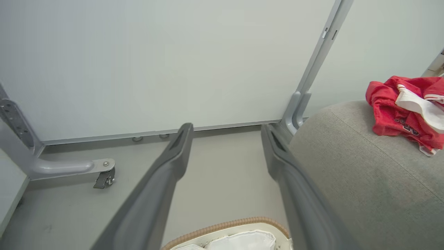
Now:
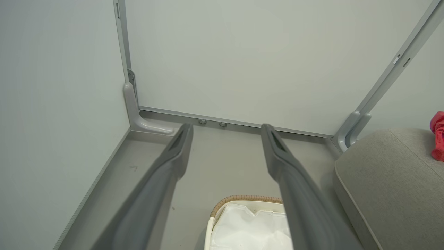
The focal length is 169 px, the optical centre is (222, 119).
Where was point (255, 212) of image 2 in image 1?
[207, 245]
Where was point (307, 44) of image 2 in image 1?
[231, 29]
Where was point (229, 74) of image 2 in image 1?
[148, 78]
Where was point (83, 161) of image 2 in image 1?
out of view
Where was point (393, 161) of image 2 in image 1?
[339, 144]
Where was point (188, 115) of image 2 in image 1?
[115, 137]
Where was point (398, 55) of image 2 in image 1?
[325, 29]
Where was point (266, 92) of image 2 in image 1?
[201, 91]
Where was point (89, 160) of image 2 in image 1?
out of view
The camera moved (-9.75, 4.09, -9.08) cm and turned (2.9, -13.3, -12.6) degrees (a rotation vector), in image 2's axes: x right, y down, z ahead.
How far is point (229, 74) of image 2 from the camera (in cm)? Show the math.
Same point in image 1: (148, 78)
Lens distortion: small
Without the rotation = (148, 78) rotated by (-2.9, 13.3, 12.6) degrees = (200, 79)
Shift in x = 200 − 229 = -29 px
Pixels from centre = 200 − 222 = -22 px
Depth = (focal length × move right − pixels from centre × move ahead) / shift = (169 × (-9.75) − (-22) × (-9.08)) / (-29) = (-1647.75 − 199.76) / (-29) = -1847.51 / (-29) = 63.7 cm
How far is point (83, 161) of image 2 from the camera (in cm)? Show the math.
Same point in image 1: out of view, so can't triangulate
Depth by eye ≈ 38.1 cm
